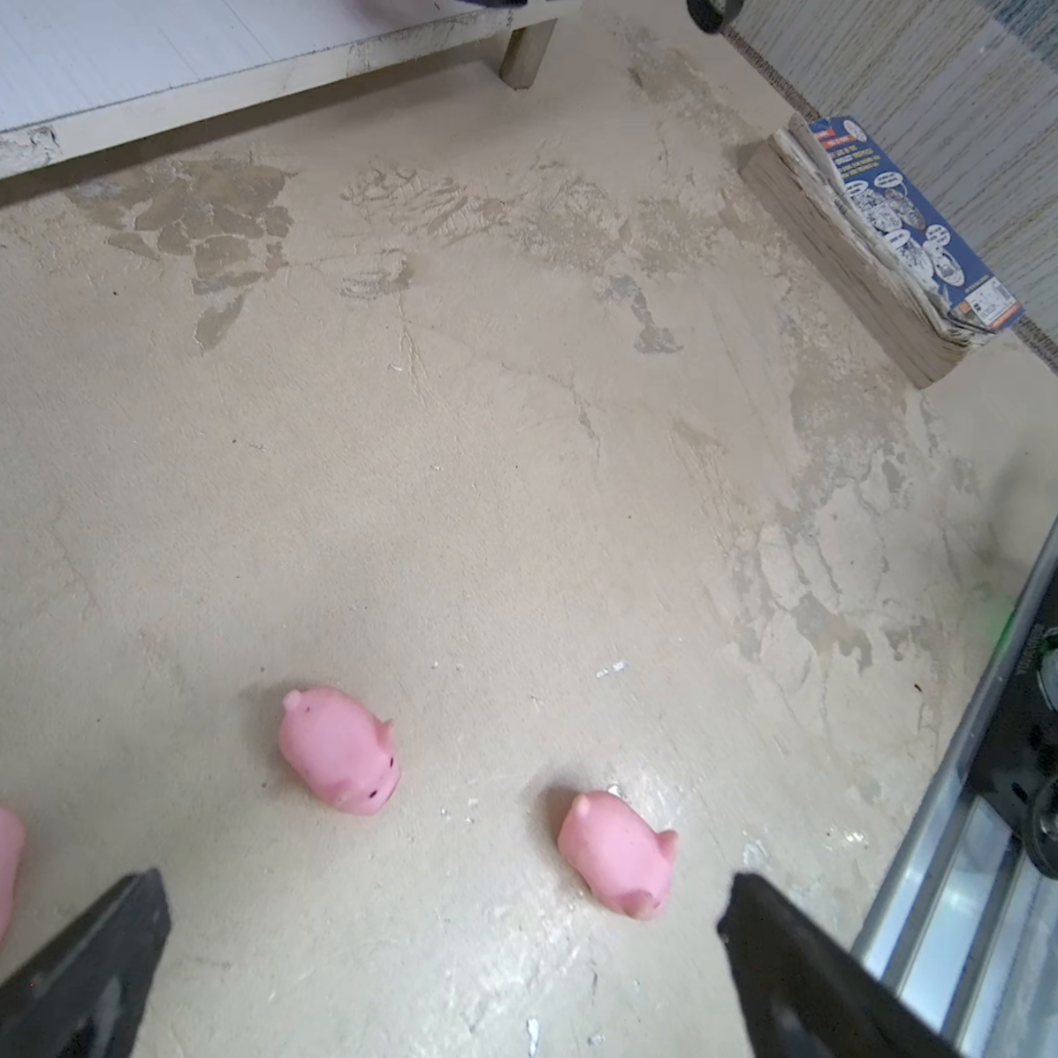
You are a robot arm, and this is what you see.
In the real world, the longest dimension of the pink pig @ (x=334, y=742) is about 4.5 cm.
